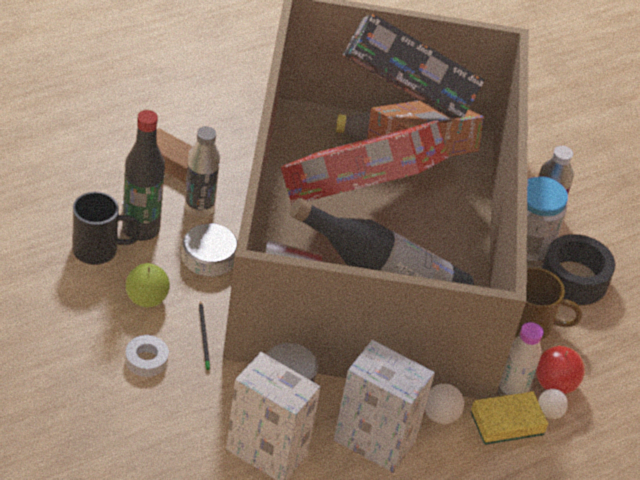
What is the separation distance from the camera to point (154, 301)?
232.5 cm

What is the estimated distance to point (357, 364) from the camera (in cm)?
212.3

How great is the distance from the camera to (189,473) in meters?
2.158

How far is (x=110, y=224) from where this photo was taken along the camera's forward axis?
235.1cm

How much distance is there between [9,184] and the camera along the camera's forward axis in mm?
2496

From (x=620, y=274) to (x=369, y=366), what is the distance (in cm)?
58.4

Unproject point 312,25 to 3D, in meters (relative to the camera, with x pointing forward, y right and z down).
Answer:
(2.593, -0.012, -0.351)

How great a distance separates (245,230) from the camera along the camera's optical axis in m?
2.181

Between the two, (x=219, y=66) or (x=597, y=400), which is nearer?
(x=597, y=400)

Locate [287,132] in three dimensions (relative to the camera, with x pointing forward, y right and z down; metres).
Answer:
(2.654, -0.054, -0.180)

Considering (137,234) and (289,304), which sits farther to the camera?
(137,234)

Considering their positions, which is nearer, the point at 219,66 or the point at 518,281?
the point at 518,281

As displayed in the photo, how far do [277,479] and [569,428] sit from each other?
441 millimetres

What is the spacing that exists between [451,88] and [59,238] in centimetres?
64.3

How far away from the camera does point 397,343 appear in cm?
224.1

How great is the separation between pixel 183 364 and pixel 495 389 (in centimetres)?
45.2

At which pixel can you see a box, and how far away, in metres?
(383, 405), 2.120 metres

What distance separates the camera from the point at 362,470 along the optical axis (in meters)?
2.196
